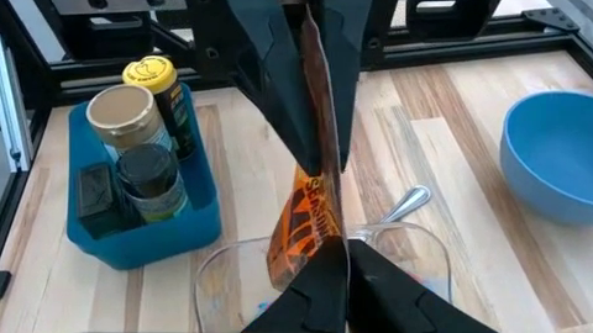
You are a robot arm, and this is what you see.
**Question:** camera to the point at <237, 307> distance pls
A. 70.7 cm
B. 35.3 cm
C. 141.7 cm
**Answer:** B

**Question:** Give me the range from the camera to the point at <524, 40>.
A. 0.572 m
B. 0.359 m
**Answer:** A

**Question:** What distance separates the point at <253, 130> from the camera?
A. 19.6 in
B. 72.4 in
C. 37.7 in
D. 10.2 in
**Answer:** A

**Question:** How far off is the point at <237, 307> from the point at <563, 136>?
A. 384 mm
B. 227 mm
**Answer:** A

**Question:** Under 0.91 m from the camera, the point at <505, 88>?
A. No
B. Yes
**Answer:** B

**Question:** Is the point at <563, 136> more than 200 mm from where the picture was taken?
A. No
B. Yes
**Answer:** B

